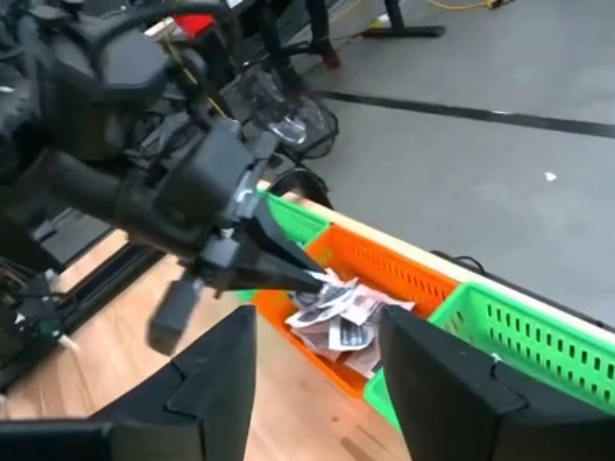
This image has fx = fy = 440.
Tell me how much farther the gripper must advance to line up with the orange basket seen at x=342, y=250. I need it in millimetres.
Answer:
The approach depth from the fingertips to the orange basket seen at x=342, y=250 is about 305 mm.
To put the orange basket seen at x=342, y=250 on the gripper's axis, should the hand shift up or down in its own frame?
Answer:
To aim directly at the orange basket seen at x=342, y=250, the end effector must shift, in its own frame, down.
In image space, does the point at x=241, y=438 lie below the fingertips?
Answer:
Yep.
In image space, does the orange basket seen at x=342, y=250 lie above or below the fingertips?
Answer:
The orange basket seen at x=342, y=250 appears above the fingertips in the picture.
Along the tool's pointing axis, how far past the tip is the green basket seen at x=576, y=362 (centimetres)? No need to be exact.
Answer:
The axial distance from the jaws to the green basket seen at x=576, y=362 is 13 cm.
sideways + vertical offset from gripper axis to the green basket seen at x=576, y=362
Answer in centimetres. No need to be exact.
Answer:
In the gripper frame, pointing the fingers straight at the green basket seen at x=576, y=362 calls for a shift of 17 cm right and 10 cm down.
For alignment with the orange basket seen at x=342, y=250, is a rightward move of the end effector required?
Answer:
yep
